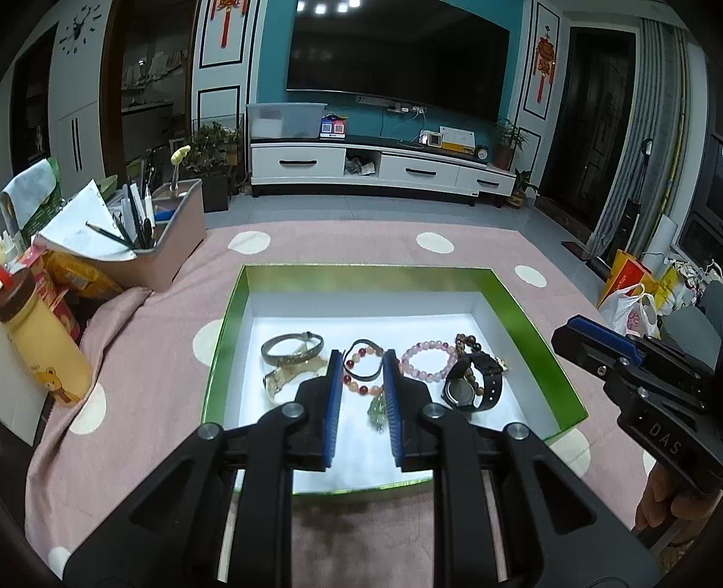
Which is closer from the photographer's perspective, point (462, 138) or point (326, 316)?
point (326, 316)

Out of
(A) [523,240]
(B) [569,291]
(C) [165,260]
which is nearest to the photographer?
(C) [165,260]

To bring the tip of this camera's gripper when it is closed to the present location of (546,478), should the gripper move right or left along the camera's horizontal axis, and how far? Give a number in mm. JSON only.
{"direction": "right", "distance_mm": 49}

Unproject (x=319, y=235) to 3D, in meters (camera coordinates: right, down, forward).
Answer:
(-0.070, -0.086, 0.458)

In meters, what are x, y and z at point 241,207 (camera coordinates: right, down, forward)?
(-0.745, -0.493, 1.565)

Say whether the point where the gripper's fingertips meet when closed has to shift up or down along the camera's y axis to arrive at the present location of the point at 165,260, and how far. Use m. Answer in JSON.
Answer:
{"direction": "up", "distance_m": 0.069}

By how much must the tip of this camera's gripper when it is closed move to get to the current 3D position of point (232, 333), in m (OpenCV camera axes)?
(-0.106, 0.004, 0.078)

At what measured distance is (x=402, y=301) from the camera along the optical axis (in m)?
0.311

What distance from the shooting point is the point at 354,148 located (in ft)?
5.490

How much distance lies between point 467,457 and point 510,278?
445 millimetres

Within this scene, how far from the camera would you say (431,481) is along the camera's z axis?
124mm

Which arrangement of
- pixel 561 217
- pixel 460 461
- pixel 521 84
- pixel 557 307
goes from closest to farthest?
pixel 460 461
pixel 557 307
pixel 521 84
pixel 561 217

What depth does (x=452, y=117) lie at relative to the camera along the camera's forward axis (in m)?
1.824

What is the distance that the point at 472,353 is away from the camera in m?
0.218

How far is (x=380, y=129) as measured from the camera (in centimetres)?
183.7

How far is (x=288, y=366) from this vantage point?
229 mm

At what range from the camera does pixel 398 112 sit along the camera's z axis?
1761mm

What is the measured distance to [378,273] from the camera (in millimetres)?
283

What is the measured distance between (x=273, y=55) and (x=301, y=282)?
195.1 cm

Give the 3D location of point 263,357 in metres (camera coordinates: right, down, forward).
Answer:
(-0.088, 0.064, 0.234)

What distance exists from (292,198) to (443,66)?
1505 mm

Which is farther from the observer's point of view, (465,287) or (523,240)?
(523,240)

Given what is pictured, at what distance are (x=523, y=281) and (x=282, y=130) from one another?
160.6 cm

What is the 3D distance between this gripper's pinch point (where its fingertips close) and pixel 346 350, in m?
0.151

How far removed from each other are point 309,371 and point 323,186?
1.707m

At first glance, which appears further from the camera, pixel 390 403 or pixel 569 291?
pixel 569 291

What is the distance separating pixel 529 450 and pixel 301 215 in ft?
5.233
